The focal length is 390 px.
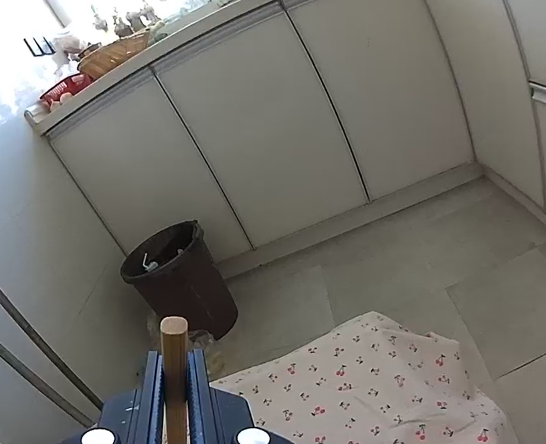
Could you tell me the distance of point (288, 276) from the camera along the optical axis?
1.22 metres

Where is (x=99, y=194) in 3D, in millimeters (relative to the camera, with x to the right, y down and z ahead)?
(-538, -95, 1137)

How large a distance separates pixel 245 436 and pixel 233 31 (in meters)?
1.05

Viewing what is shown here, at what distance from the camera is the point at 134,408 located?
83 mm

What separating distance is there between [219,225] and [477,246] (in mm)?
777

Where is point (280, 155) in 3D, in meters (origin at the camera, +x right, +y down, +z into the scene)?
(0.027, -0.190, 1.123)

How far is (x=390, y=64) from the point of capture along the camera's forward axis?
3.337ft

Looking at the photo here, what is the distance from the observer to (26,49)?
1.11 metres

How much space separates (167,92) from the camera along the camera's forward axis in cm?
101.9

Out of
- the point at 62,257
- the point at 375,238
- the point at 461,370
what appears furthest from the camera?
the point at 375,238

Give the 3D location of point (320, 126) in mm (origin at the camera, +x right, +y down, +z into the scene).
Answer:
(142, -272, 1090)

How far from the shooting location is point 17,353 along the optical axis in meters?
0.64

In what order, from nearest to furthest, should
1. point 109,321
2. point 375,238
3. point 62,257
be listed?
point 62,257
point 109,321
point 375,238

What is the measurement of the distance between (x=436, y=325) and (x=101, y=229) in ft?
3.32

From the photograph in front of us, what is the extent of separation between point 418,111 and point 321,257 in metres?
0.55

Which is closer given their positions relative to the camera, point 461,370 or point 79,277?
point 461,370

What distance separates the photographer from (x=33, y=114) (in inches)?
39.50

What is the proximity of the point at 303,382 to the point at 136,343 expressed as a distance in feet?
2.46

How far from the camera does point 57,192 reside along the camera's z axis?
100.4cm

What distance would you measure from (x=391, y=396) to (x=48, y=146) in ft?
3.71

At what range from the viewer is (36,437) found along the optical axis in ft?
1.91

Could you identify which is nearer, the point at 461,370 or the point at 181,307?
the point at 461,370

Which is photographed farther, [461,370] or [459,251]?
[459,251]
